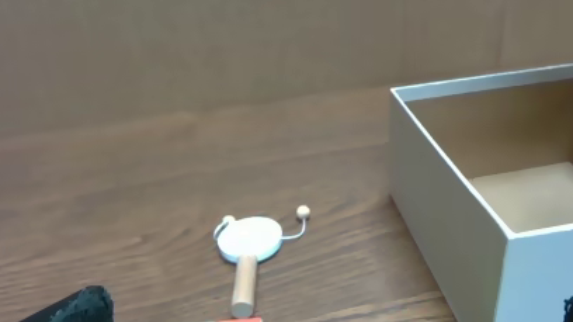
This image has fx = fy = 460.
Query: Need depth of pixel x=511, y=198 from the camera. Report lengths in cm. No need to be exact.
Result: About 38 centimeters.
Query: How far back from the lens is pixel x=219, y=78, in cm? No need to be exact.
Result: About 59 centimeters.
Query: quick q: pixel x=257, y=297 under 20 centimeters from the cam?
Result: No.
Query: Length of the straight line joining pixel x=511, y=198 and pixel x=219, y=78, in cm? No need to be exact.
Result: About 38 centimeters.
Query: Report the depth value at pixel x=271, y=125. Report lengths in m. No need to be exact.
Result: About 0.55 meters.
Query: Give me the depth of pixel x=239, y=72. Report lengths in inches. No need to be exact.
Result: About 23 inches.
